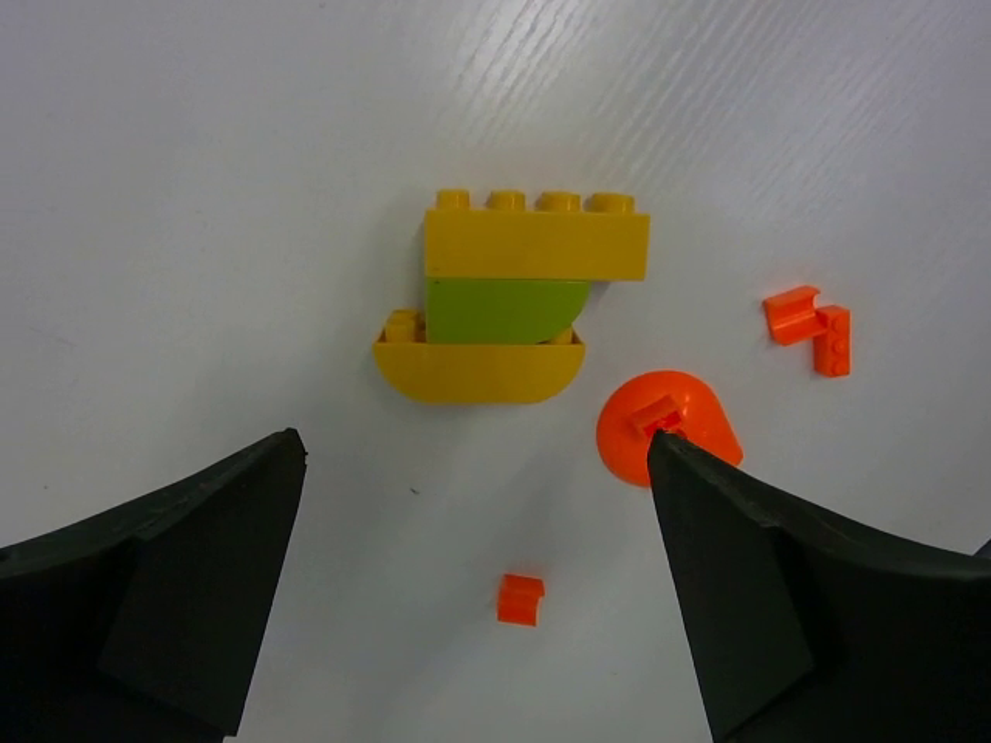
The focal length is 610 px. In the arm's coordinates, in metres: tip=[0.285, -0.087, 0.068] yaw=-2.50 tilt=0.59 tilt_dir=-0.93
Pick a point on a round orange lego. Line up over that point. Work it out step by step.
Round orange lego: pixel (672, 401)
Going straight down, the gripper lands at: (478, 398)
Error right in the picture ≈ 0.066 m
Error up in the picture ≈ -0.008 m
Picture right, in the arm's axes = (cos(yaw), sin(yaw)) = (cos(-2.50), sin(-2.50)) = (-0.801, -0.598)
Picture up, in the arm's axes = (-sin(yaw), cos(yaw)) = (0.598, -0.801)
Move = error right · picture right + error up · picture up = 0.066 · (-0.801, -0.598) + (-0.008) · (0.598, -0.801) = (-0.058, -0.033) m
New position = tip + move = (0.285, -0.087) + (-0.058, -0.033) = (0.227, -0.120) m
Distance to move = √((-0.058)² + (-0.033)²) = 0.067 m
Lined up before moving (within 0.02 m)? 0.067 ≥ 0.02, so no
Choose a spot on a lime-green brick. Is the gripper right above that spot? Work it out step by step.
Lime-green brick: pixel (469, 310)
Going straight down, the gripper lands at: (478, 398)
Error right in the picture ≈ -0.003 m
Error up in the picture ≈ 0.028 m
Picture right, in the arm's axes = (cos(yaw), sin(yaw)) = (cos(-2.50), sin(-2.50)) = (-0.801, -0.598)
Picture up, in the arm's axes = (-sin(yaw), cos(yaw)) = (0.598, -0.801)
Move = error right · picture right + error up · picture up = -0.003 · (-0.801, -0.598) + 0.028 · (0.598, -0.801) = (0.019, -0.021) m
New position = tip + move = (0.285, -0.087) + (0.019, -0.021) = (0.304, -0.108) m
Distance to move = √(0.019² + (-0.021)²) = 0.028 m
Lined up (within 0.02 m)? 0.028 ≥ 0.02, so no
